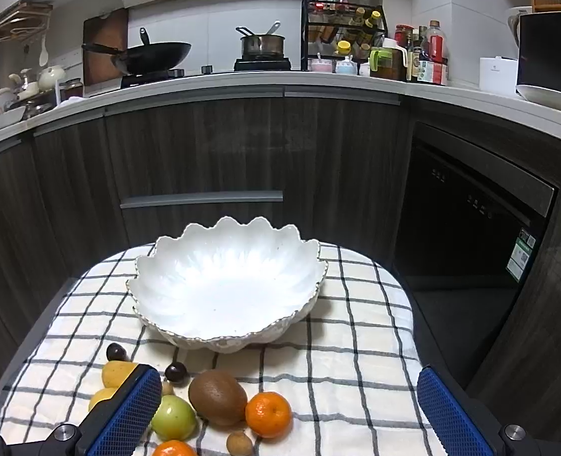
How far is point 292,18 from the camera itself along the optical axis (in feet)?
3.984

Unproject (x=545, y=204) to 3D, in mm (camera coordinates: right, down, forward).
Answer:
(399, -56, 344)

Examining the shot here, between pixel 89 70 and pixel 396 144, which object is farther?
pixel 89 70

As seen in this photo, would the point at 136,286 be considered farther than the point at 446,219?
No

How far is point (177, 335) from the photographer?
1.019 ft

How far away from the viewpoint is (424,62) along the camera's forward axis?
0.830 metres

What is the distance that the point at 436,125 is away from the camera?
2.375 feet

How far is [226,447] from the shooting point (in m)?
0.239

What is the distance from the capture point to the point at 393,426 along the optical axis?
0.263 m

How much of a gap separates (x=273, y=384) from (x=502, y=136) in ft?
1.849

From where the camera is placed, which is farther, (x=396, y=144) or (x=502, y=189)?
(x=396, y=144)

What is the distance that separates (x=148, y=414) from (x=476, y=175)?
67.5 centimetres

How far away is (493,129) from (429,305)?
517 millimetres

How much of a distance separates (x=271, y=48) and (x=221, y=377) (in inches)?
43.66

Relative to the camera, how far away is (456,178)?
0.638m

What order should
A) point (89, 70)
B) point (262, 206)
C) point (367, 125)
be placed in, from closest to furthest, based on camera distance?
point (367, 125) → point (262, 206) → point (89, 70)

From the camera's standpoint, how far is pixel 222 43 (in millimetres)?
1273

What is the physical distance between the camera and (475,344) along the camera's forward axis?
0.531m

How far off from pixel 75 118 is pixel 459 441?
1.203m

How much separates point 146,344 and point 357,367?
0.283 meters

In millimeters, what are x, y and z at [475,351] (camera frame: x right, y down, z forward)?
(419, 248, 530)

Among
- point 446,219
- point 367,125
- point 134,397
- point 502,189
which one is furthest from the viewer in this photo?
point 367,125

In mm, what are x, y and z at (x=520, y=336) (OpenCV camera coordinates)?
(405, 165, 384)
